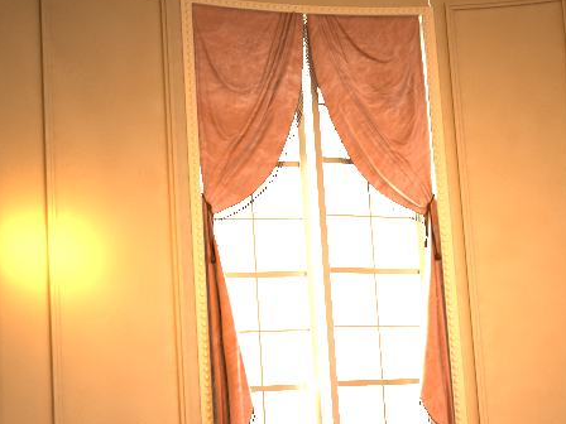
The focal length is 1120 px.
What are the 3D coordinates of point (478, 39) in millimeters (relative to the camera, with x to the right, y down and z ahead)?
(1101, -966, 6369)

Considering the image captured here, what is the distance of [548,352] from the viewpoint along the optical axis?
5.94m

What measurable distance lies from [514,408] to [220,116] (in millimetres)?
2208

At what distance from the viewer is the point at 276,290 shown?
611cm

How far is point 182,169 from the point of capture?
5865 mm

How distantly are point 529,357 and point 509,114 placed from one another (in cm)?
137

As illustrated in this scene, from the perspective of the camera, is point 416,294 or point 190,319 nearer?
point 190,319

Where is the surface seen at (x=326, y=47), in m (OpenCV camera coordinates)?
(0.25, -0.91, 6.31)

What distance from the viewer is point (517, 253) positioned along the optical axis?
6.08 m

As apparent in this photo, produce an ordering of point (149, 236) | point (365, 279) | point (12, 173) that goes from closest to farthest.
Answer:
1. point (12, 173)
2. point (149, 236)
3. point (365, 279)

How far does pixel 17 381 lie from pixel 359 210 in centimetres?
214

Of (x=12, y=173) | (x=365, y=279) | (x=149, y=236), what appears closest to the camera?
(x=12, y=173)

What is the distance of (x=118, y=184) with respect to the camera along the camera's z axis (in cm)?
567

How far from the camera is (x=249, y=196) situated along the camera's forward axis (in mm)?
5989

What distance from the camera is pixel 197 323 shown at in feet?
18.7

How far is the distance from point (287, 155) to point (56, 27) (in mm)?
1427

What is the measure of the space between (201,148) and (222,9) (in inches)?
31.6

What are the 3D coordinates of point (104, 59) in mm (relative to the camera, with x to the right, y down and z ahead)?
(-893, -757, 5793)

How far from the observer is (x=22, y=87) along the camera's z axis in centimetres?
548

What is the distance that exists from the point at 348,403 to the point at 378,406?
18 cm

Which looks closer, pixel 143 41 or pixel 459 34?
pixel 143 41

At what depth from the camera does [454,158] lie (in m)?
6.22
